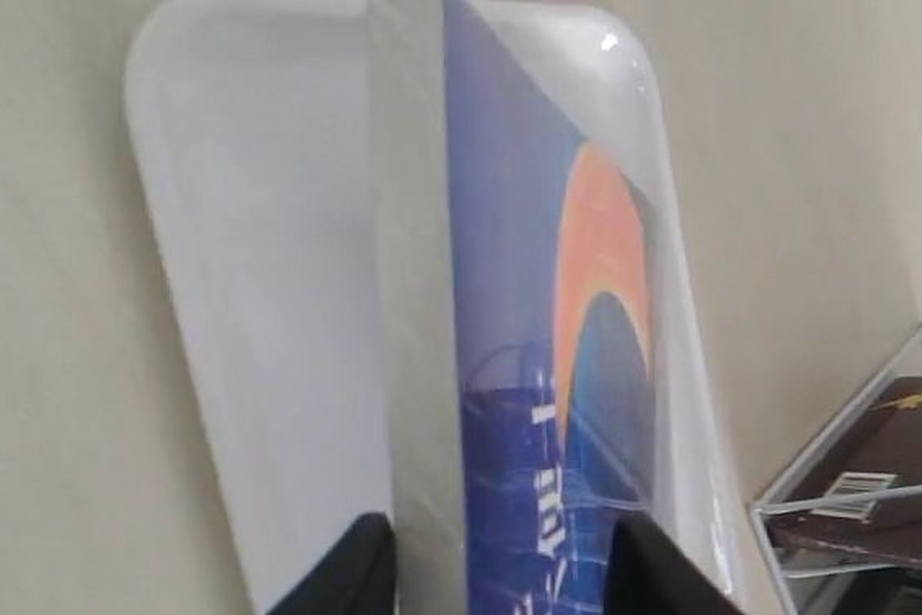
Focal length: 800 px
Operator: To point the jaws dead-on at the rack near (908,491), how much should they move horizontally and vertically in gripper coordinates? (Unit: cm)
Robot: It's 16.5 cm to the right and 9.7 cm down in the gripper's frame.
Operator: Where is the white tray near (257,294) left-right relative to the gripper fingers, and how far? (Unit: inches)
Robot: Close to 2.7 in to the left.
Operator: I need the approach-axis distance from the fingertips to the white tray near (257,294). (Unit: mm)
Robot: 115 mm along the approach axis.
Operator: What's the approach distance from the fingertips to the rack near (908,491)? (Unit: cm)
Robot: 19.0 cm ahead.
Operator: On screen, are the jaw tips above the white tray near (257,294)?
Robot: No.
